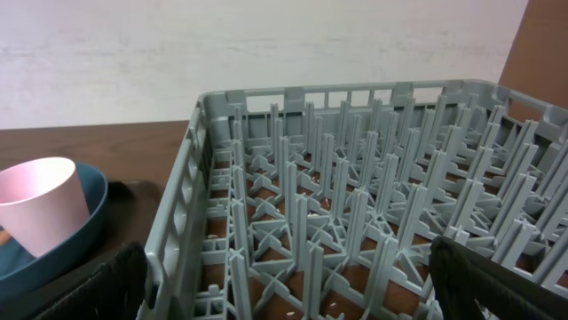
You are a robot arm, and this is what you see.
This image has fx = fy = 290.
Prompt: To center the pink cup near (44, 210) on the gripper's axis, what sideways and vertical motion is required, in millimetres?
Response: 211 mm left, then 75 mm down

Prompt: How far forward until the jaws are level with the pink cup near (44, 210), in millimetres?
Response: 138 mm

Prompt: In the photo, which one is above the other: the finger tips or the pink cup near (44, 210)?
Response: the pink cup near (44, 210)

